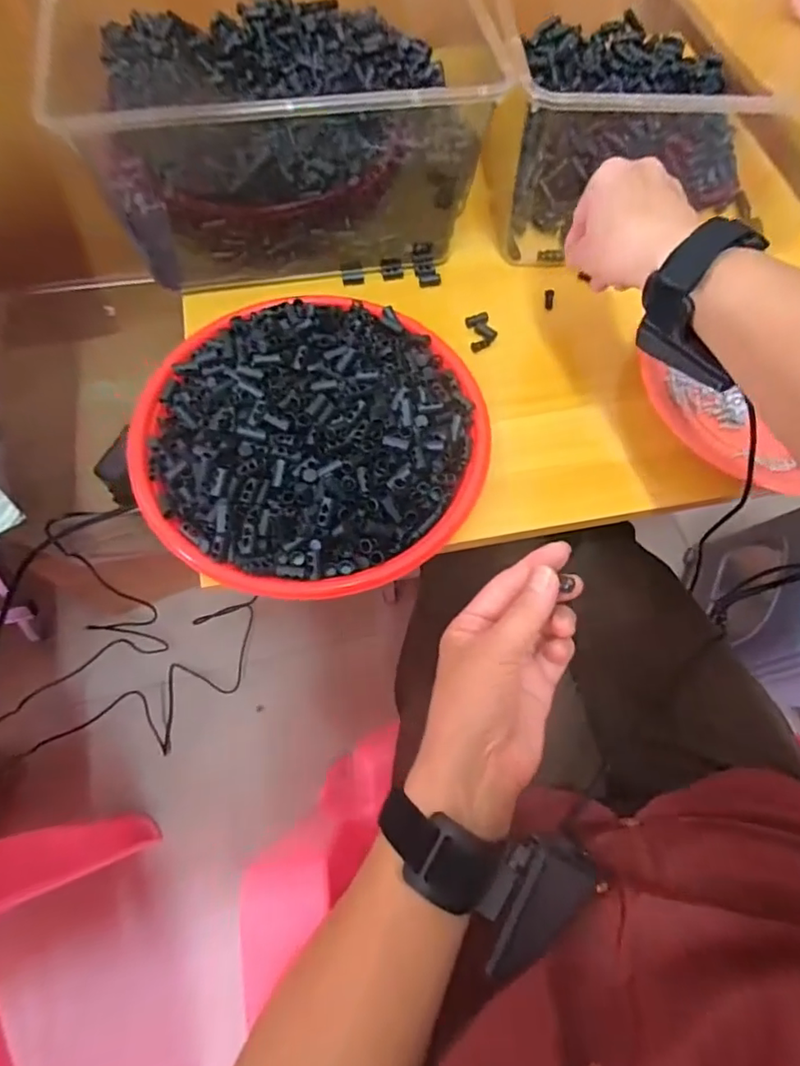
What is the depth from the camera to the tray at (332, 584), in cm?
38.1
